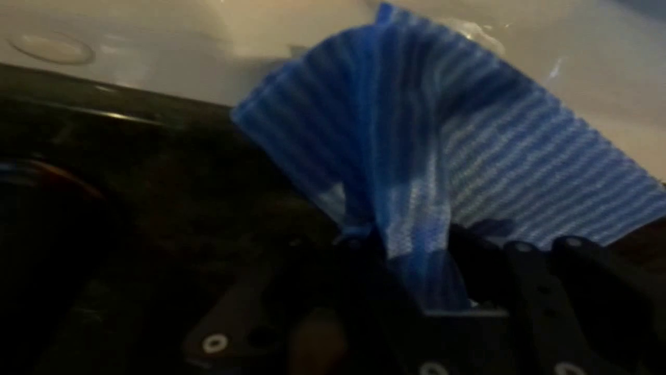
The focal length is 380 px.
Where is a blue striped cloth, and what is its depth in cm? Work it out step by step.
Location: (417, 137)
Edges: (381, 235), (528, 78)
Apparent size = √((528 − 381)² + (235 − 78)²) = 215 px
Physical size ≈ 8.1 cm
Depth = focal length × physical size / apparent size = 380 × 8.1 / 215 = 14.3 cm
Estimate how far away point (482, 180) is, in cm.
15.7
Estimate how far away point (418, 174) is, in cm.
13.5
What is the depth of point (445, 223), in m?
0.14
